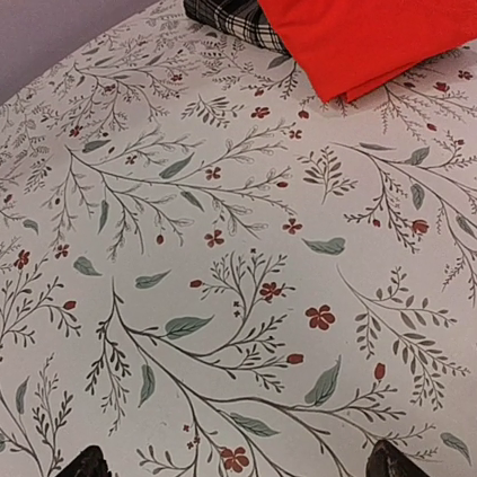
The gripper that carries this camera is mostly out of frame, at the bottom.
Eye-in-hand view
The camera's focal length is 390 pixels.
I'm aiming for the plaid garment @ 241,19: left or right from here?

right

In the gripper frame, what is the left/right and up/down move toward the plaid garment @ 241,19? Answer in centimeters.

1.1 centimeters to the right, 17.9 centimeters up

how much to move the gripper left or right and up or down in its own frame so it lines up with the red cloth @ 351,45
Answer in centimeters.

9.7 centimeters to the right, 13.8 centimeters up

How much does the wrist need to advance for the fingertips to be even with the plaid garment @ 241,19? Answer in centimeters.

~37.8 centimeters

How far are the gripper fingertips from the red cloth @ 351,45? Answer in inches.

~12.1 inches

